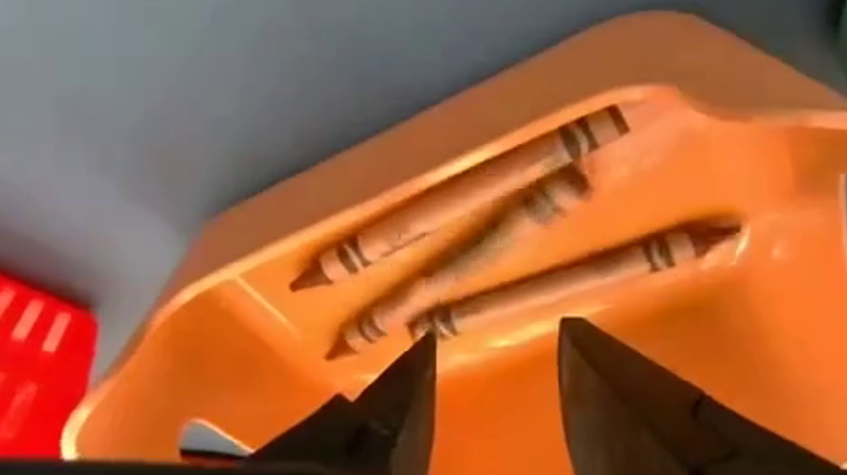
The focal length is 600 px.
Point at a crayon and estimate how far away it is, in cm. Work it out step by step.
Position in the image: (496, 178)
Opposite edges: (290, 283), (623, 113)
Span in the image = √((623 - 290)² + (283 - 113)²) = 374 px
Actual span ≈ 9.3 cm
Distance from the camera = focal length × actual span / span in the image = 600 × 9.3 / 374 = 14.9 cm
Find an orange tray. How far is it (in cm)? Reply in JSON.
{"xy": [823, 361], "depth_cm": 13.6}
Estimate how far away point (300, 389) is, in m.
0.176
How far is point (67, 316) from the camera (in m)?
0.157
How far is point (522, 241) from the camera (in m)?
0.155
